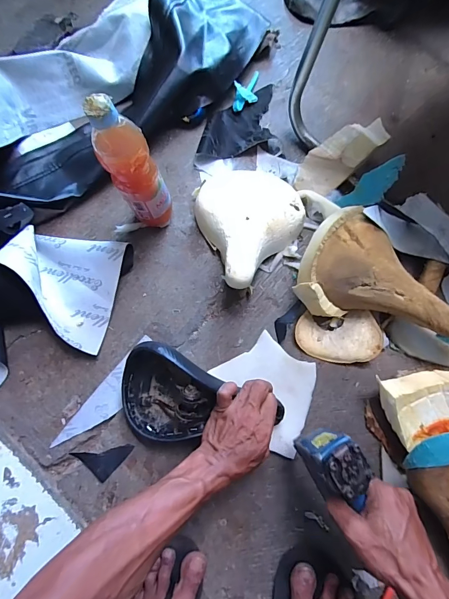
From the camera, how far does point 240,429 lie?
450 mm

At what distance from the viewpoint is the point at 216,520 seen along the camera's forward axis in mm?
512

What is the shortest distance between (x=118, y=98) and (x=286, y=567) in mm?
812

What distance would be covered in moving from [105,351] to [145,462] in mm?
181

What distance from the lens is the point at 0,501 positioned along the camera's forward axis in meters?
0.51

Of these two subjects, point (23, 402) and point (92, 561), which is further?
point (23, 402)

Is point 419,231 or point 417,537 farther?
point 419,231

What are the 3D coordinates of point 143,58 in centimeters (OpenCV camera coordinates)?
(-14.6, -43.3, 63.1)

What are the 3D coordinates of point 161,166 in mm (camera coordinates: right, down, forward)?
(-115, -243, 643)

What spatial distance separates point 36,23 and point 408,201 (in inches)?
31.73

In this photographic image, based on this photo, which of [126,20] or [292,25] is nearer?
[126,20]

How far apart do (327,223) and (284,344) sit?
200 millimetres

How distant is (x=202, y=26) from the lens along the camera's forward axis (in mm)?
631

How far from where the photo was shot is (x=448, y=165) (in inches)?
24.69

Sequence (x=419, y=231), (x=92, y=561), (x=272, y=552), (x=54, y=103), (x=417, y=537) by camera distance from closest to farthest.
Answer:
(x=92, y=561) → (x=417, y=537) → (x=272, y=552) → (x=419, y=231) → (x=54, y=103)

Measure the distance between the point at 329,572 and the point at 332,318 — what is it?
35.7 centimetres

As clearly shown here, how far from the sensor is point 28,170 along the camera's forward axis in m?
0.62

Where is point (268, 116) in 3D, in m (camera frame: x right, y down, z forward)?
(0.083, -0.344, 0.660)

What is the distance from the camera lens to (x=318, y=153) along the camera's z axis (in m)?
0.59

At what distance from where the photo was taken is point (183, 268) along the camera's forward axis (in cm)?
59.5

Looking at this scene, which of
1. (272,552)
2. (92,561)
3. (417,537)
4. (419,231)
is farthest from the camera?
(419,231)

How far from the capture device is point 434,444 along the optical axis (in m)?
0.44

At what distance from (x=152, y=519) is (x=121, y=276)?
359 mm
